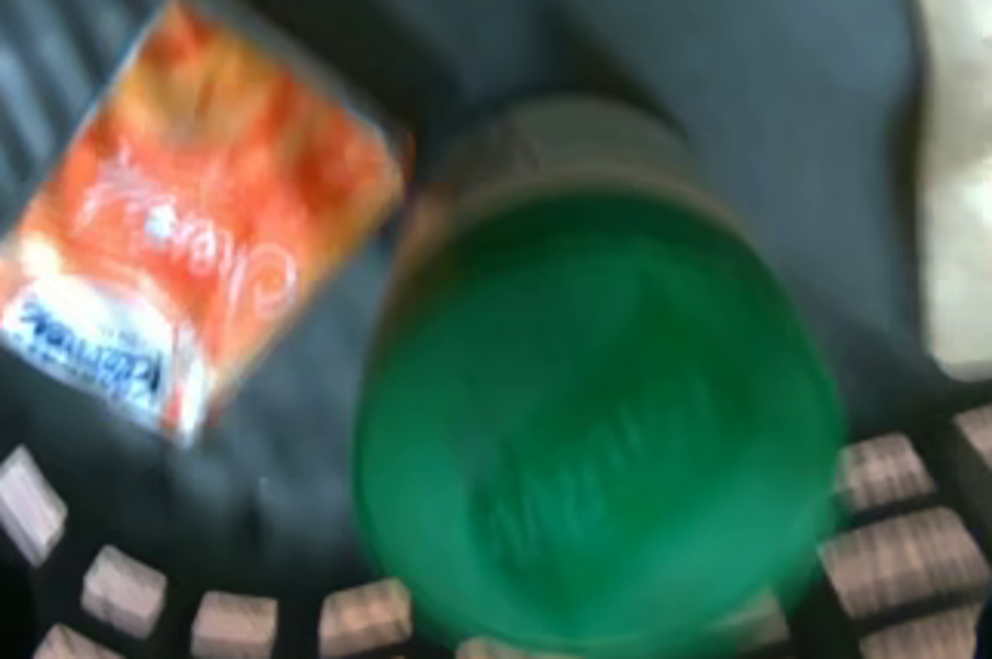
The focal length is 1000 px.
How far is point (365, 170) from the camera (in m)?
0.181
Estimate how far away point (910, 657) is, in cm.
16.3
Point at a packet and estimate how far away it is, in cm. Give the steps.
Pixel: (220, 192)
Endpoints: (70, 384), (312, 61)
Apparent size = sqrt((312 - 70)^2 + (384 - 61)^2) = 404 px
True size ≈ 7.6 cm
Distance = focal length * true size / apparent size = 1000 * 7.6 / 404 = 18.8 cm
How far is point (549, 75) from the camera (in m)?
0.198
